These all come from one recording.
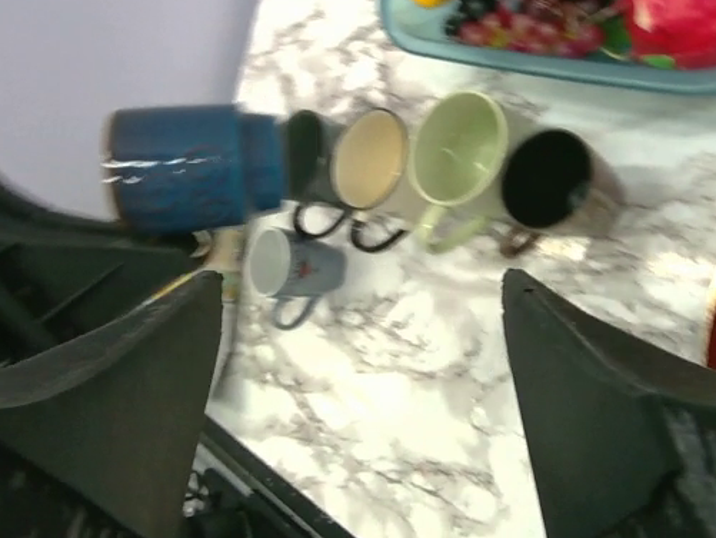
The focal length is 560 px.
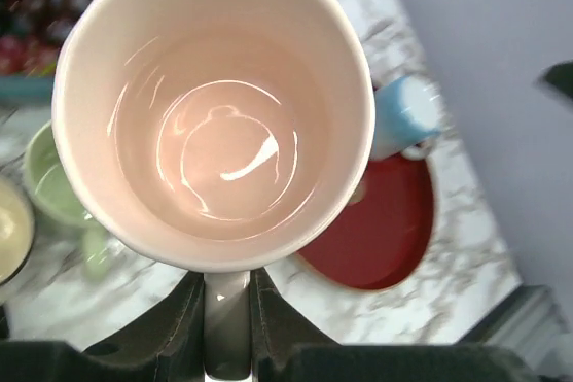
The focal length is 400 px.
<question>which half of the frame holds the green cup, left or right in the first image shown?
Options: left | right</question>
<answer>right</answer>
